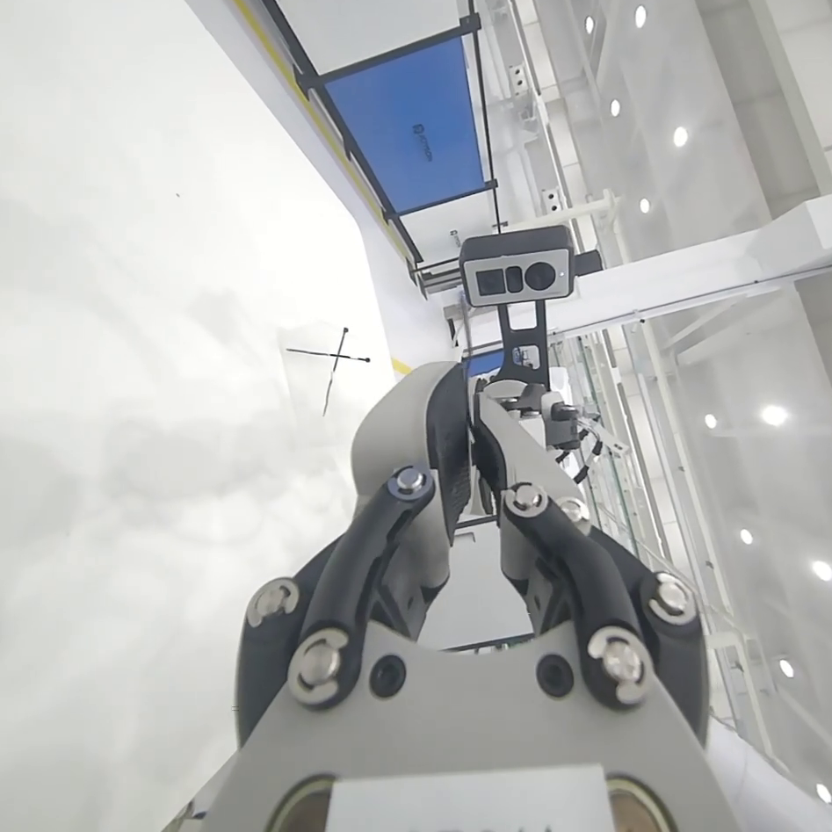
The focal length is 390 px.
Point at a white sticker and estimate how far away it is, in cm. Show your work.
Position in the image: (538, 798)
Edges: (331, 798), (607, 798)
Span in pixels = 607 − 331 = 276 px
Actual span ≈ 3.2 cm
Depth = focal length × actual span / span in pixels = 390 × 3.2 / 276 = 4.5 cm
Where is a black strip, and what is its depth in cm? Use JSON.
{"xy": [491, 183], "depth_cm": 304.2}
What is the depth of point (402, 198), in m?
3.052
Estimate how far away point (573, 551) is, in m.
0.077
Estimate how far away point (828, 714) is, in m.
3.337
